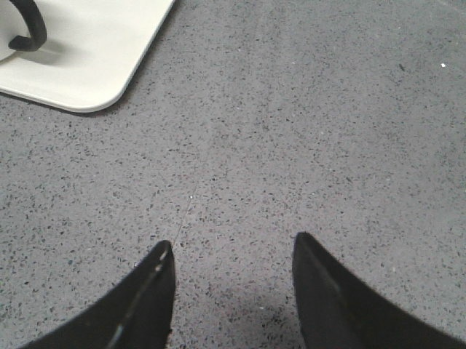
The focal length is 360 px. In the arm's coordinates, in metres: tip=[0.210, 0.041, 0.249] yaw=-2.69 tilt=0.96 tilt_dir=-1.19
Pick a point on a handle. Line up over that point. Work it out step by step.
Handle: pixel (36, 38)
Spot straight below the gripper: (218, 339)
Offset right in the picture ≈ -0.158 m
Offset up in the picture ≈ 0.224 m
Picture right, in the arm's axes = (cos(yaw), sin(yaw)) = (cos(-2.69), sin(-2.69)) = (-0.900, -0.436)
Picture up, in the arm's axes = (-sin(yaw), cos(yaw)) = (0.436, -0.900)
Move = offset right × picture right + offset up × picture up = -0.158 × (-0.900, -0.436) + 0.224 × (0.436, -0.900) = (0.240, -0.133) m
New position = tip + move = (0.210, 0.041) + (0.240, -0.133) = (0.450, -0.092) m
Length of the move = √(0.240² + (-0.133)²) = 0.274 m
Lined up before moving (within 0.02 m)? 0.274 ≥ 0.02, so no
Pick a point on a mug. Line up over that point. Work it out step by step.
Mug: pixel (23, 11)
Spot straight below the gripper: (218, 339)
Offset right in the picture ≈ -0.161 m
Offset up in the picture ≈ 0.226 m
Picture right, in the arm's axes = (cos(yaw), sin(yaw)) = (cos(-2.69), sin(-2.69)) = (-0.900, -0.436)
Picture up, in the arm's axes = (-sin(yaw), cos(yaw)) = (0.436, -0.900)
Move = offset right × picture right + offset up × picture up = -0.161 × (-0.900, -0.436) + 0.226 × (0.436, -0.900) = (0.243, -0.133) m
New position = tip + move = (0.210, 0.041) + (0.243, -0.133) = (0.453, -0.092) m
Length of the move = √(0.243² + (-0.133)²) = 0.277 m
Lined up before moving (within 0.02 m)? 0.277 ≥ 0.02, so no
